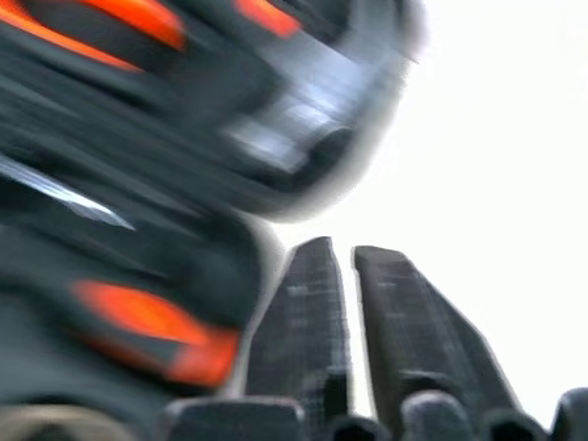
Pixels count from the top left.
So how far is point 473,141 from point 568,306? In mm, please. 82 mm.
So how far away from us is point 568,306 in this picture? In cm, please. 20.4 cm.
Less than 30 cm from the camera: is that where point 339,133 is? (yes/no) Yes.
